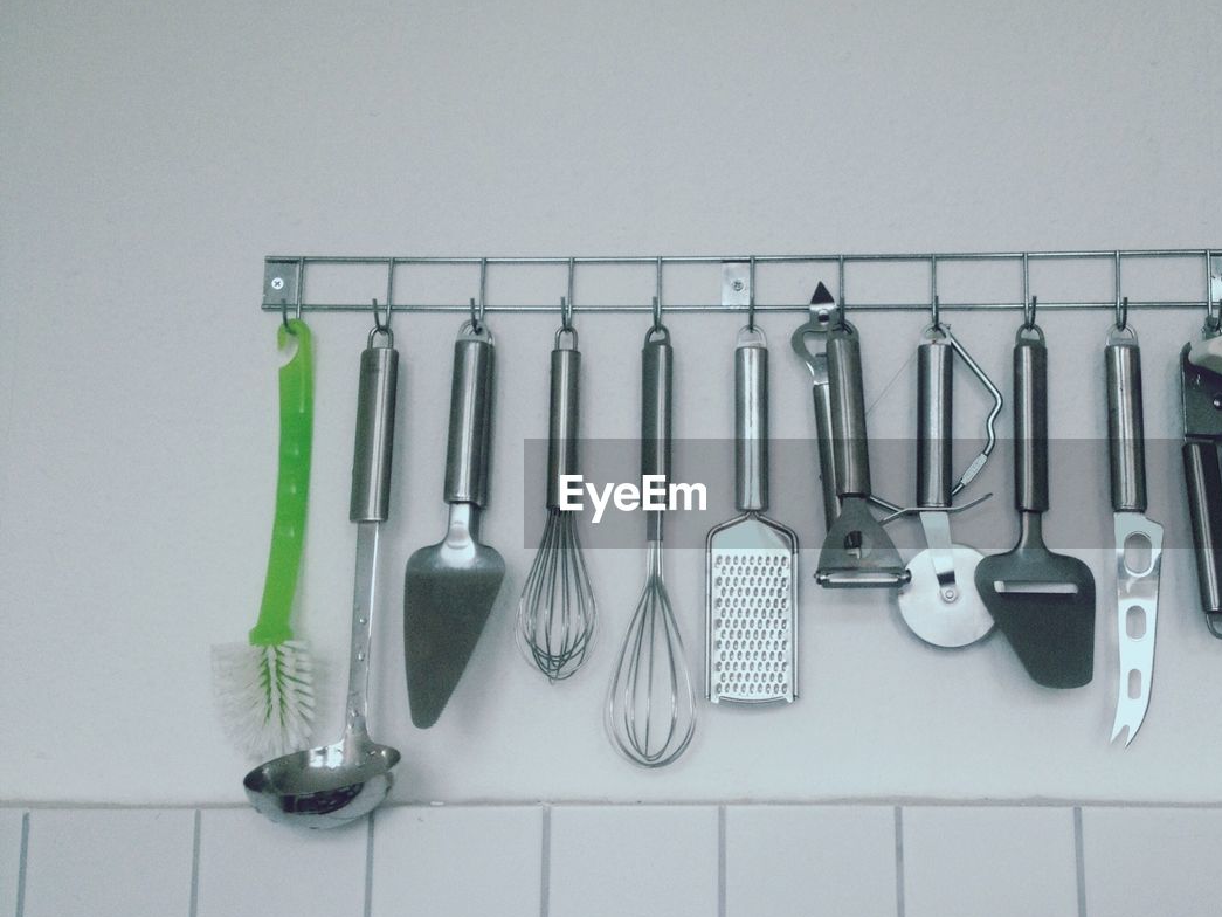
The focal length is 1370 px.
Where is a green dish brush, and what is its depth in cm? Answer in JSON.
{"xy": [271, 643], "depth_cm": 77.5}
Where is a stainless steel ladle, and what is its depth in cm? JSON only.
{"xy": [352, 755], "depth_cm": 77.6}
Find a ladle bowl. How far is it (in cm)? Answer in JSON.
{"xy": [324, 783], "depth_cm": 76.9}
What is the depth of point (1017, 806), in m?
0.78
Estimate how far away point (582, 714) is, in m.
0.79
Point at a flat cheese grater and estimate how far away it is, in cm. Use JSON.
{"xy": [750, 557], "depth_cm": 78.7}
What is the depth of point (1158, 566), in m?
0.78
